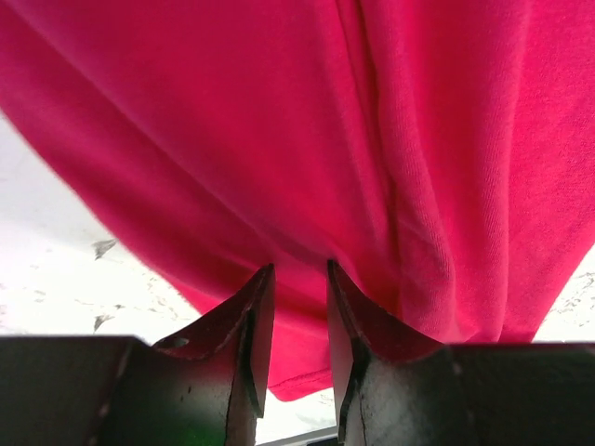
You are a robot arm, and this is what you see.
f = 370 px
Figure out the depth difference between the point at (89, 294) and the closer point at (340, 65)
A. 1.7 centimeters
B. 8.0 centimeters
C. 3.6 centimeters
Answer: B. 8.0 centimeters
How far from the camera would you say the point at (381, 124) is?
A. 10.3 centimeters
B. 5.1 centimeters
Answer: A. 10.3 centimeters
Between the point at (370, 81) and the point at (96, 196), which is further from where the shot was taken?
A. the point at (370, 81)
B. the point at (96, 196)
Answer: B. the point at (96, 196)
